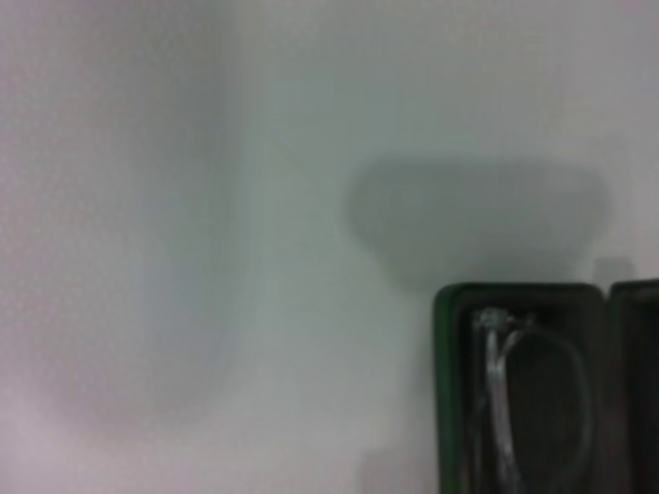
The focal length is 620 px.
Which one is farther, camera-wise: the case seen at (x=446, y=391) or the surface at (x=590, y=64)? The surface at (x=590, y=64)
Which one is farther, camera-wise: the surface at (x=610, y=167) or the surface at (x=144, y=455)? The surface at (x=610, y=167)
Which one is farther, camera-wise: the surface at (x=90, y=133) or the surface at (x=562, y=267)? The surface at (x=562, y=267)
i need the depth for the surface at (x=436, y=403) ~22.5 centimetres
